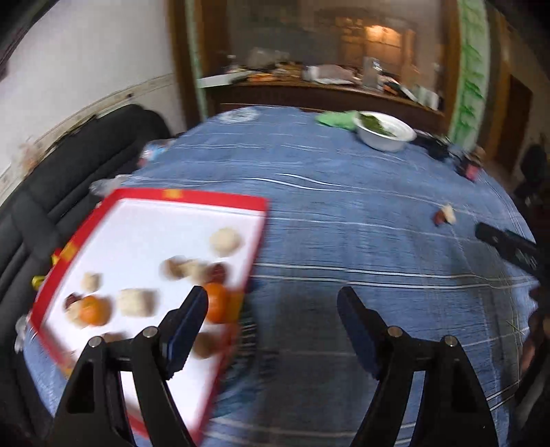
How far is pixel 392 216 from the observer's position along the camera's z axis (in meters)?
0.25

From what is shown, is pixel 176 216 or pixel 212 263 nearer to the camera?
pixel 212 263

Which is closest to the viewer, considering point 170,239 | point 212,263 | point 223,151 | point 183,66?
point 212,263

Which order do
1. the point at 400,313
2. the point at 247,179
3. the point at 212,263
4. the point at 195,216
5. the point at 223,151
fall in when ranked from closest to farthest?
the point at 400,313 → the point at 212,263 → the point at 195,216 → the point at 247,179 → the point at 223,151

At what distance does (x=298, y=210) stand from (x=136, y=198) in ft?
0.81

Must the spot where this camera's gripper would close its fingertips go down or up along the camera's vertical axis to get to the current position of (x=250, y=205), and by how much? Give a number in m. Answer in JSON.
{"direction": "up", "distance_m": 0.067}

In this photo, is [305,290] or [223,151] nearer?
[305,290]

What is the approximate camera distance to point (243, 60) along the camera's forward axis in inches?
36.50

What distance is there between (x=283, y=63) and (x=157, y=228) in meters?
1.08

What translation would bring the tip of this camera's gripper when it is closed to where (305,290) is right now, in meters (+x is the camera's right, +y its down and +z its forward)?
(0.030, 0.018, 0.057)

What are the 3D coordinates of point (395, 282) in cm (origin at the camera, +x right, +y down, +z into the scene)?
(12.2, 5.0, 18.3)

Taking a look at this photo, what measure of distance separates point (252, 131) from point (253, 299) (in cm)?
42.9

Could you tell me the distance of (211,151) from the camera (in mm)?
409

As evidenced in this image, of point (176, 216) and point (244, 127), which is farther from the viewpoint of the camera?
point (244, 127)

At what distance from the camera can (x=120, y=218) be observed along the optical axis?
25.9cm

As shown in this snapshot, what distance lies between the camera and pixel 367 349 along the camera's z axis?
6.8 cm

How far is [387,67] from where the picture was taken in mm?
1321

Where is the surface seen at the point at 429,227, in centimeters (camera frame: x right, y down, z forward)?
(21.4, -0.6, 23.2)

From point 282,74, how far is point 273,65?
18.4 centimetres

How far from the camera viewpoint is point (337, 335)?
154mm

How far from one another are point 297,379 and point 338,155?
14.44 inches

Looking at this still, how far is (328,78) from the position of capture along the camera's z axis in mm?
709

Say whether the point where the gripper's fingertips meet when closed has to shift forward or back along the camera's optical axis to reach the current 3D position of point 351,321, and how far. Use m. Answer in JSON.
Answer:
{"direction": "back", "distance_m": 0.043}

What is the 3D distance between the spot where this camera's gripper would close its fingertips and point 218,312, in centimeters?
5.0

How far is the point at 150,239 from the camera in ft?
0.76

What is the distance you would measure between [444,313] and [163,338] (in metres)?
0.23

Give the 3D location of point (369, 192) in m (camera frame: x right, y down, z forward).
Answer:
(0.142, -0.059, 0.285)
